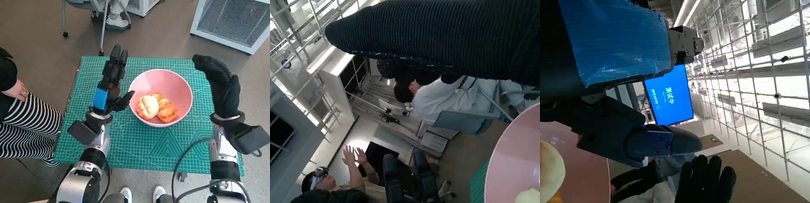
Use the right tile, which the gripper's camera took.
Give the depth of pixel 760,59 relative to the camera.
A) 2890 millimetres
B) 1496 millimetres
A) 2890 millimetres
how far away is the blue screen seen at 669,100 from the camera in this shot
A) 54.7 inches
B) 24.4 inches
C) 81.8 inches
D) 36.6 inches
A) 54.7 inches
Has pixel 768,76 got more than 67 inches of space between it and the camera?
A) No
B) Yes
B) Yes
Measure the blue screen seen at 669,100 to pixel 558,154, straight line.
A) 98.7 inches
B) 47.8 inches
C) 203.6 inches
B) 47.8 inches
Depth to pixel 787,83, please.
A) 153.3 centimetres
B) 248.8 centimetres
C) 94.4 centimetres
B) 248.8 centimetres
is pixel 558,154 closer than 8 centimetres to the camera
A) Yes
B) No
B) No
